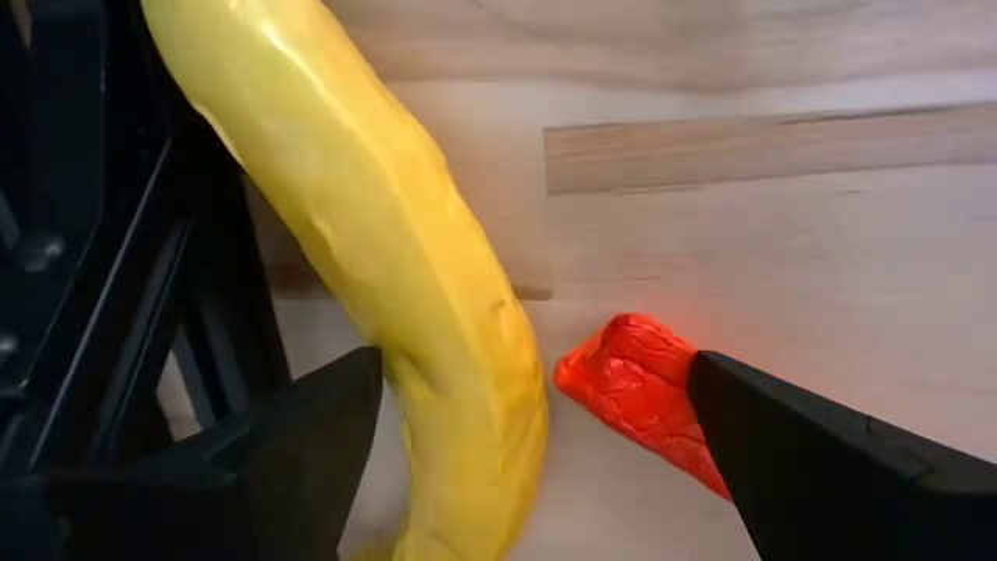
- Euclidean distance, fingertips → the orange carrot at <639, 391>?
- 2.9cm
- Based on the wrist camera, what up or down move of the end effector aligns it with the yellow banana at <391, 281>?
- up 2.3cm
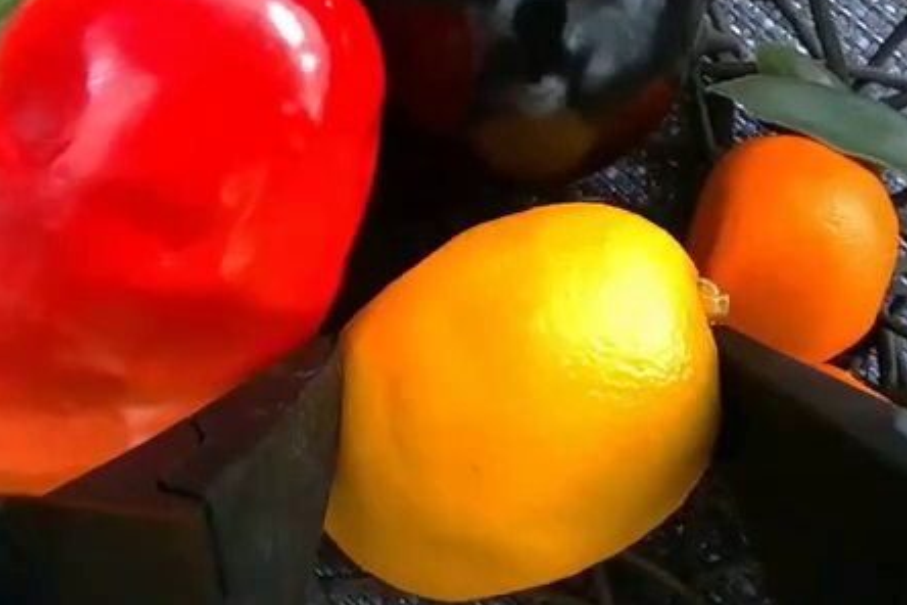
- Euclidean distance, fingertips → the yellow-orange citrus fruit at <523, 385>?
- 2.4cm
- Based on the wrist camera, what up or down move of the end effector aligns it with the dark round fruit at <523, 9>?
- up 5.4cm
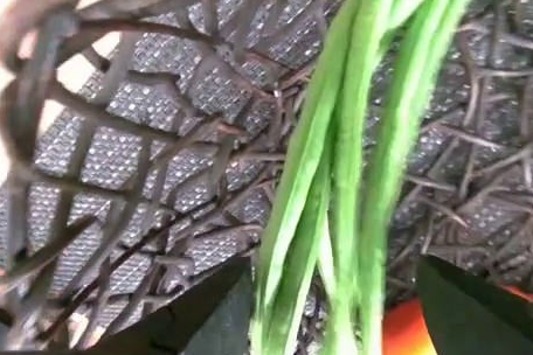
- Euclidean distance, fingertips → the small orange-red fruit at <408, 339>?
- 10.5cm
